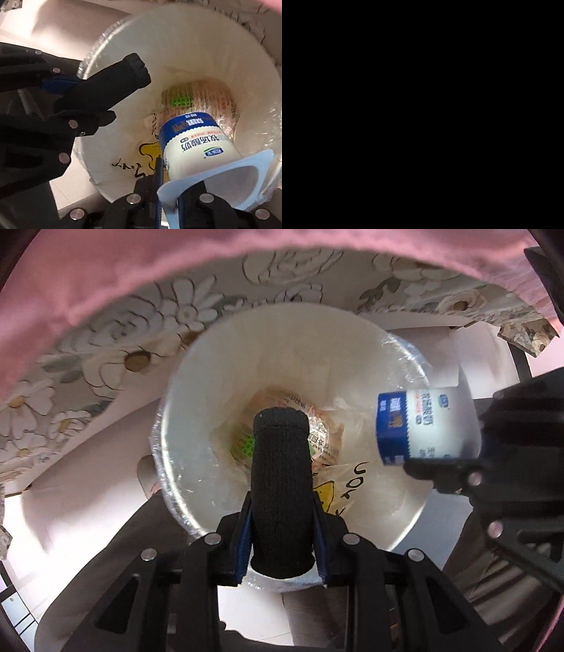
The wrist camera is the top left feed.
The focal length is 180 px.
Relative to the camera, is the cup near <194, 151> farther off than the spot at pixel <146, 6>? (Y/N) N
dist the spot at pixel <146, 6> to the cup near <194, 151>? The direct distance between the spot at pixel <146, 6> and the cup near <194, 151> works out to 22 cm.
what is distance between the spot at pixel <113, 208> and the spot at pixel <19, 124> The spot at pixel <19, 124> lies at a distance from the spot at pixel <113, 208> of about 7 cm.
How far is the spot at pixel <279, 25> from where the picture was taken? The estimated depth of the spot at pixel <279, 25> from the camera is 10 cm.
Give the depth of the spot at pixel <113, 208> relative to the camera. The distance from the camera to the spot at pixel <113, 208> is 7 cm.
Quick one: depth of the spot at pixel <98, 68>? In camera coordinates, the spot at pixel <98, 68> has a depth of 23 cm.
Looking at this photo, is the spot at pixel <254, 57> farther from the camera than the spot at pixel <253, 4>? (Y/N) Y
